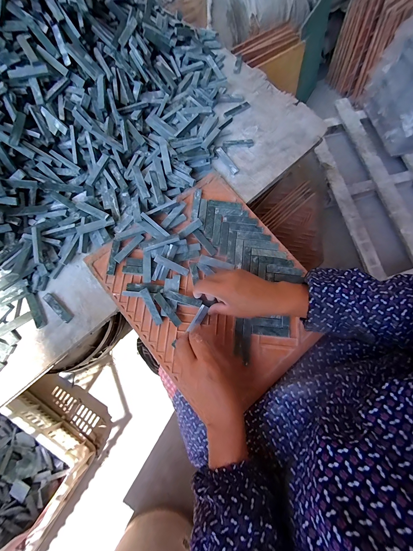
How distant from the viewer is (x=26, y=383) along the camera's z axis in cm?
35.5

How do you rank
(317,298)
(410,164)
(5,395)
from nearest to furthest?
(317,298)
(5,395)
(410,164)

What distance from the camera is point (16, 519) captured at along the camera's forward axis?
570 mm

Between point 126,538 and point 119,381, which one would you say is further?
point 119,381

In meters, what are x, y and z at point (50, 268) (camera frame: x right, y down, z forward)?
(-0.267, -0.013, 0.398)

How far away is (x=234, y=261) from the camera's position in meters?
0.414

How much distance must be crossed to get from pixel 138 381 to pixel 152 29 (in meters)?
0.936

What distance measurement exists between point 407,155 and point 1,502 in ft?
5.694

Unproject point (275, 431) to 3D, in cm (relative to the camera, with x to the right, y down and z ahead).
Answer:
(9.6, 21.6, 32.3)

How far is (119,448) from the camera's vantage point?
0.713 m

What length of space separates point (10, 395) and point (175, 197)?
0.415 metres

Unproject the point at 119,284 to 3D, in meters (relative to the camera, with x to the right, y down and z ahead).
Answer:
(-0.149, 0.016, 0.401)

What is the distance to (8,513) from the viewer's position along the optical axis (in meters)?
0.568

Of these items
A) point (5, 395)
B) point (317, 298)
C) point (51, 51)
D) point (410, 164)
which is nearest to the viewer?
point (317, 298)

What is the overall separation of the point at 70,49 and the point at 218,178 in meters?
0.330

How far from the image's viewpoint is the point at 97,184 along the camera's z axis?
0.427 m

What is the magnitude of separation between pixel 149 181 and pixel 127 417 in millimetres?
725

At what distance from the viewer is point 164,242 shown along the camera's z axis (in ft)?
1.289

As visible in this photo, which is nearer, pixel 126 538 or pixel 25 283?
pixel 25 283

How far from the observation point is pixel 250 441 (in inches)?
13.35

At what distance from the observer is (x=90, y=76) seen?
0.424m

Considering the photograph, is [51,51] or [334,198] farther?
[334,198]

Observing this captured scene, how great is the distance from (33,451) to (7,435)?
9.0cm
